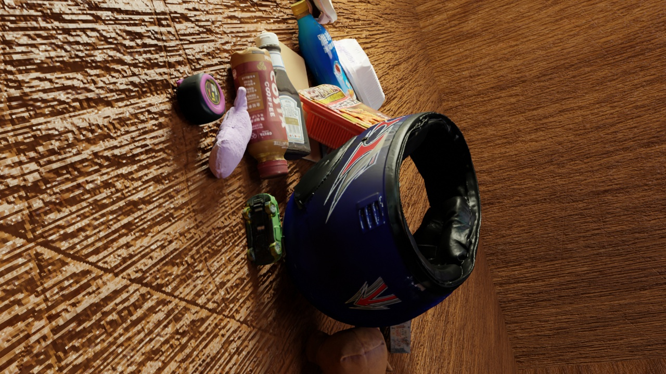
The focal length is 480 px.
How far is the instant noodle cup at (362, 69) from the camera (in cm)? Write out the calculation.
Edges: (343, 38), (378, 109)
Physical size ≈ 17.3 cm
Apparent size = √((378 - 343)² + (109 - 38)²) = 79 px
Depth = focal length · physical size / apparent size = 480 · 17.3 / 79 = 105.1 cm
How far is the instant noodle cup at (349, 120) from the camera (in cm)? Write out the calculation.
Edges: (298, 91), (389, 118)
Physical size ≈ 16.7 cm
Apparent size = √((389 - 298)² + (118 - 91)²) = 95 px
Depth = focal length · physical size / apparent size = 480 · 16.7 / 95 = 84.4 cm
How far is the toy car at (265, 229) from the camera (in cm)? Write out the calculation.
Edges: (258, 194), (267, 264)
Physical size ≈ 9.1 cm
Apparent size = √((267 - 258)² + (264 - 194)²) = 71 px
Depth = focal length · physical size / apparent size = 480 · 9.1 / 71 = 61.5 cm
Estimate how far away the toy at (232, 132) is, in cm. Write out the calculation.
Edges: (245, 88), (211, 172)
Physical size ≈ 10.9 cm
Apparent size = √((245 - 211)² + (172 - 88)²) = 91 px
Depth = focal length · physical size / apparent size = 480 · 10.9 / 91 = 57.5 cm
